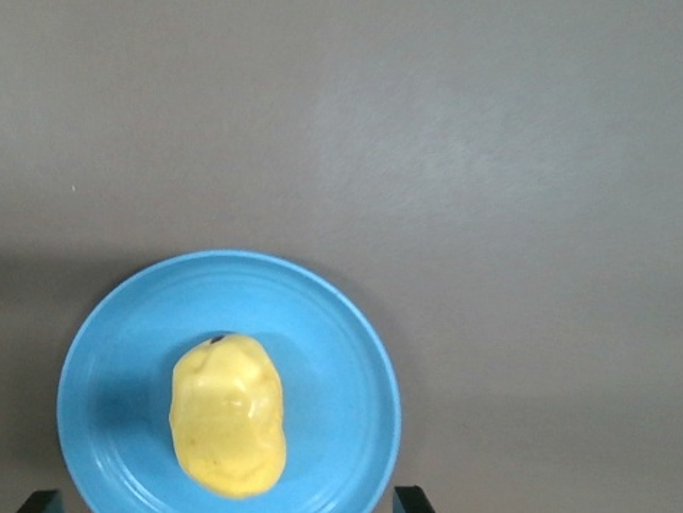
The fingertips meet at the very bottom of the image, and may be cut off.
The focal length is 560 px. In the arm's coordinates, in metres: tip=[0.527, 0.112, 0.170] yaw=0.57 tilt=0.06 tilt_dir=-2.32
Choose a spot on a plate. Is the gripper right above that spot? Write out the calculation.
Plate: at (325, 348)
Going straight down, the gripper lands at: (256, 384)
Error right in the image ≈ 0.036 m
Error up in the image ≈ 0.009 m
Image right, in the arm's axes = (cos(yaw), sin(yaw)) = (cos(0.57), sin(0.57)) = (0.842, 0.540)
Image up, in the arm's axes = (-sin(yaw), cos(yaw)) = (-0.540, 0.842)
Move = error right × image right + error up × image up = 0.036 × (0.842, 0.540) + 0.009 × (-0.540, 0.842) = (0.025, 0.027) m
Target = tip + move = (0.527, 0.112) + (0.025, 0.027) = (0.552, 0.139) m
Length of the move = √(0.025² + 0.027²) = 0.037 m
Lined up (within 0.02 m)? 0.037 ≥ 0.02, so no
